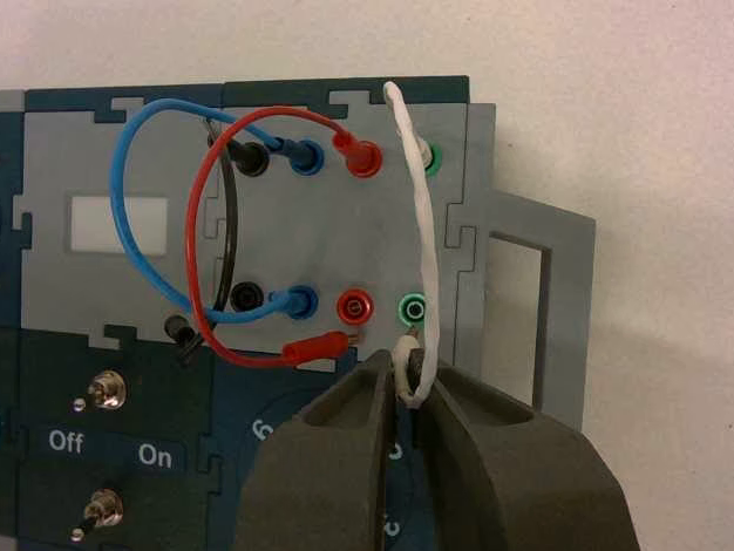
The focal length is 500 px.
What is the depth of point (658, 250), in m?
0.249
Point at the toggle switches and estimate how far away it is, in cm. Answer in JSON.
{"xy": [106, 390], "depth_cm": 21.3}
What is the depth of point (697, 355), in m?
0.247
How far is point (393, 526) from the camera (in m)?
0.194
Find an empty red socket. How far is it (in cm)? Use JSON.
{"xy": [354, 305], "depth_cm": 19.4}
